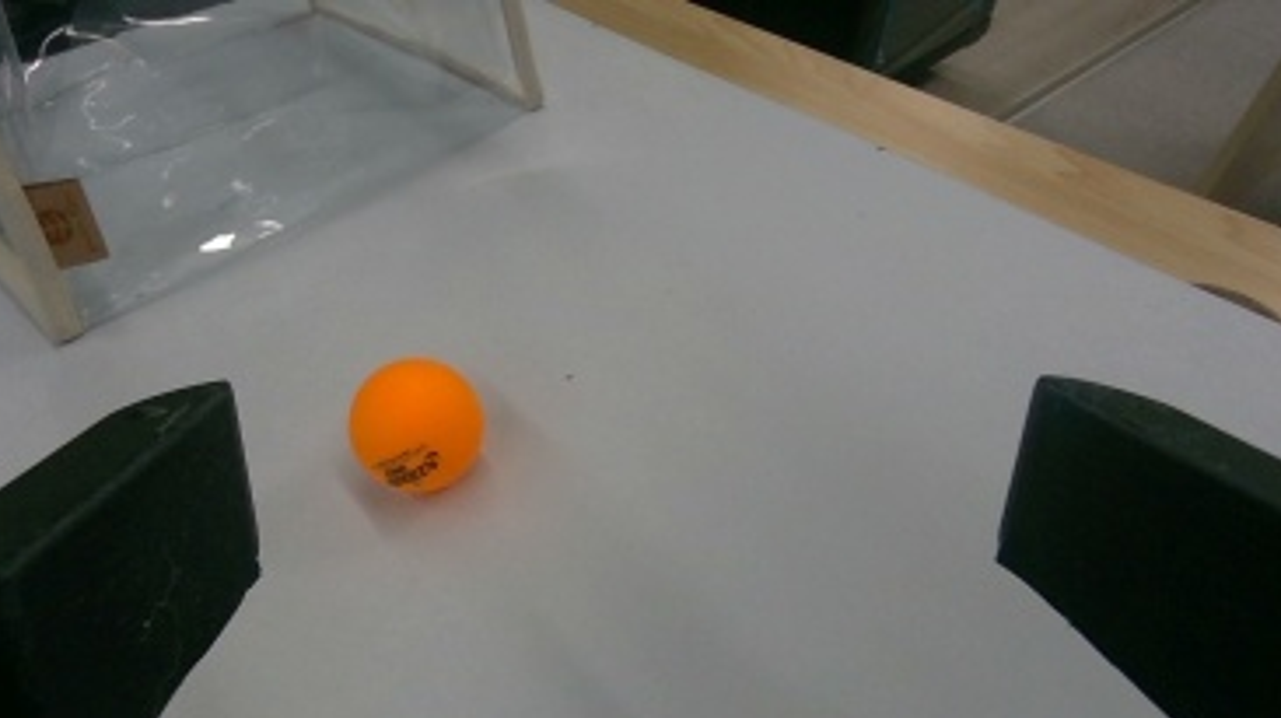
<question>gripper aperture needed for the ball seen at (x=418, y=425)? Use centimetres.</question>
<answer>3.8</answer>
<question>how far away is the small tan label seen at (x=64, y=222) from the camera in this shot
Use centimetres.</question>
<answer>26.9</answer>
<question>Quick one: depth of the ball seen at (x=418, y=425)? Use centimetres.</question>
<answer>21.2</answer>
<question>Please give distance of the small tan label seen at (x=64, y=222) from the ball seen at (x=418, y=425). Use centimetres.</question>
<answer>16.6</answer>
